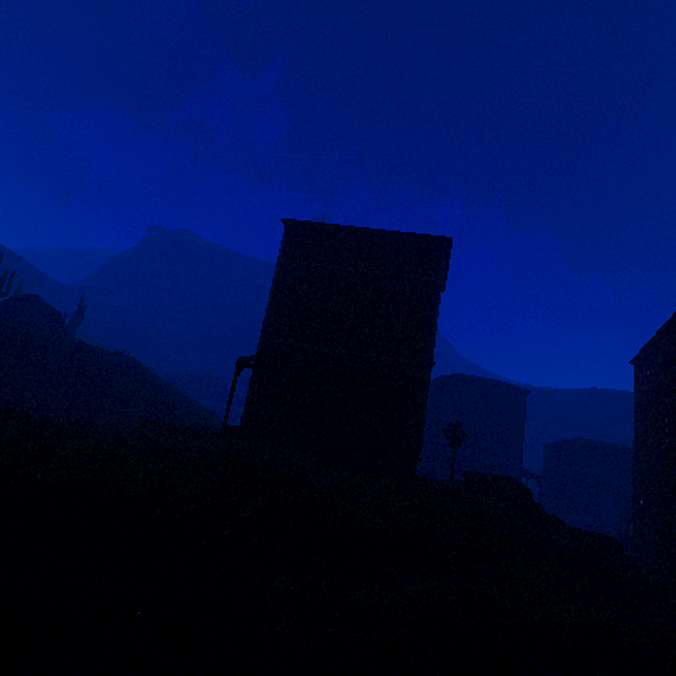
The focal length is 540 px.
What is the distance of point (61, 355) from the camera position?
1478 inches

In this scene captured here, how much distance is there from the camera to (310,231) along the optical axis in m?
26.5

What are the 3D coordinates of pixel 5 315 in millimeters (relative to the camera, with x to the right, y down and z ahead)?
(-25335, -1826, 42066)

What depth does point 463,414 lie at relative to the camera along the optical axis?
5056 centimetres

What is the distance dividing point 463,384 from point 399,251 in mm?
28258

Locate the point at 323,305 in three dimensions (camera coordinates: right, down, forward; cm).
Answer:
(-67, -158, 2554)

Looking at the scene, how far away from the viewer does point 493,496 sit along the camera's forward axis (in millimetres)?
22710

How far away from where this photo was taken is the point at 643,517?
28.5 meters

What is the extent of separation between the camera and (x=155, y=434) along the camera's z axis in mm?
19984

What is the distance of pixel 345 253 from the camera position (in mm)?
25962

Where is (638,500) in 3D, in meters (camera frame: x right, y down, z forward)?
(17.03, 9.13, 31.20)

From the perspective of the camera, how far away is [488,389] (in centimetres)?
5106

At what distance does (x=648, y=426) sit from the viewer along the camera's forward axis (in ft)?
92.7

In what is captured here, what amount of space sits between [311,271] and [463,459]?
3046 centimetres

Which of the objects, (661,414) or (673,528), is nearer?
(673,528)

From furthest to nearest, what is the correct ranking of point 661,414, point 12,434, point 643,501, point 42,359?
point 42,359
point 643,501
point 661,414
point 12,434

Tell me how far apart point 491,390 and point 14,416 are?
1588 inches

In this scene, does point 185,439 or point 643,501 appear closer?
point 185,439

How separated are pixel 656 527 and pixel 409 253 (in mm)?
17120

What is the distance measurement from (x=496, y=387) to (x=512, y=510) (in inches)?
1251

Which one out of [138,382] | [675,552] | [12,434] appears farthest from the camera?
[138,382]

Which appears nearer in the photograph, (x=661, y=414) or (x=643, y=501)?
(x=661, y=414)

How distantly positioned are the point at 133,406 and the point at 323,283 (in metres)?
18.5
